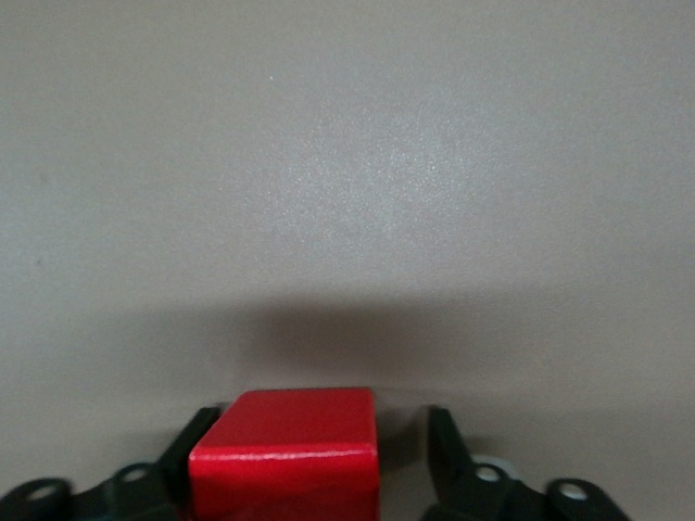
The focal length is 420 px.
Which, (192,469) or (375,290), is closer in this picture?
(192,469)

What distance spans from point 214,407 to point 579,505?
117mm

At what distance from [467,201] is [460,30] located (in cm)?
6.1

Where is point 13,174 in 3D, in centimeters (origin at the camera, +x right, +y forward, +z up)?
(-12.5, 15.4, 3.4)

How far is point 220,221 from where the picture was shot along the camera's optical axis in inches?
5.97

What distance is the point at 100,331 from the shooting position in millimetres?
153

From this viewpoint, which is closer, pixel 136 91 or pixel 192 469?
pixel 192 469

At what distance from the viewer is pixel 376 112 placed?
0.150m

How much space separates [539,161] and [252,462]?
0.134 metres

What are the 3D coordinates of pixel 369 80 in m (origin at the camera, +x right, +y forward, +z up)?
(0.007, 0.150, 0.066)

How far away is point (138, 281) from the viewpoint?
152mm

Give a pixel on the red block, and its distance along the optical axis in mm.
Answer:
(289,449), 107 mm

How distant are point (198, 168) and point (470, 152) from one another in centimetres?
9.8

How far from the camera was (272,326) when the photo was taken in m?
0.151

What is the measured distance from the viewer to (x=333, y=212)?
151 mm

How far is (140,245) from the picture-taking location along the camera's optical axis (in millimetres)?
153

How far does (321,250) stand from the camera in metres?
0.151
